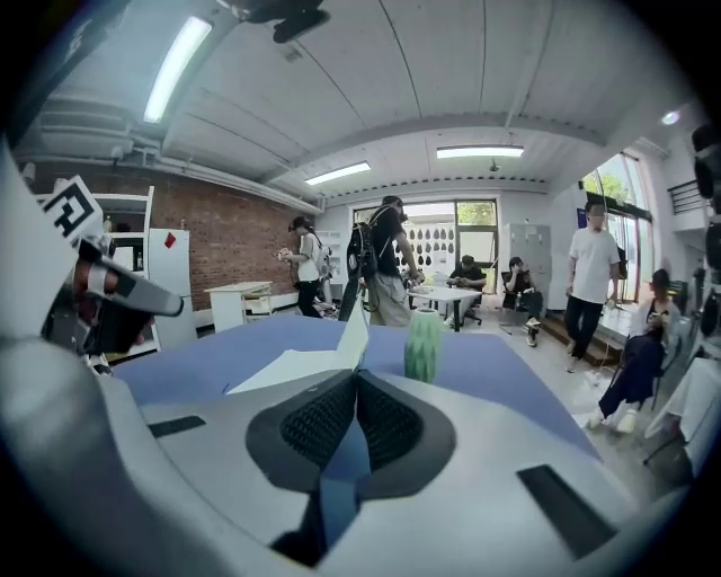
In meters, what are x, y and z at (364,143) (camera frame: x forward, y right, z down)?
(2.071, 0.103, -2.082)

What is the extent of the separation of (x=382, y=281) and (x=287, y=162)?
10.217 feet

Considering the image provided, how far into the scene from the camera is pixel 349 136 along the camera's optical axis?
213.4 cm

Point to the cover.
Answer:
(355, 329)

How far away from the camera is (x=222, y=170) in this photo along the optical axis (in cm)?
253.5

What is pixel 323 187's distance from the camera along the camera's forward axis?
4.01m

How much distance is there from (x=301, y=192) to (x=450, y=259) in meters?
4.28

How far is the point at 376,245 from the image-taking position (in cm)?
132.1

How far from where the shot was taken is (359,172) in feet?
10.96

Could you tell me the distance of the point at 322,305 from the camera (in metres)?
3.66

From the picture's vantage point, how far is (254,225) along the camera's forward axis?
3301 mm

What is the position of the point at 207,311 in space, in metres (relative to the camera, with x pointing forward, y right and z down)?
(2.470, -2.691, 0.467)

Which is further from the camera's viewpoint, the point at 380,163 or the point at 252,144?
the point at 380,163

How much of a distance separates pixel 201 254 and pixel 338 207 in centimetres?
373.4

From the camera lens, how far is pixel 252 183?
2.71 metres

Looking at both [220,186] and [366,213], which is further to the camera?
[366,213]

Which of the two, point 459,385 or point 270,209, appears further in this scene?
point 270,209

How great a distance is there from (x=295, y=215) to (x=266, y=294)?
3184mm
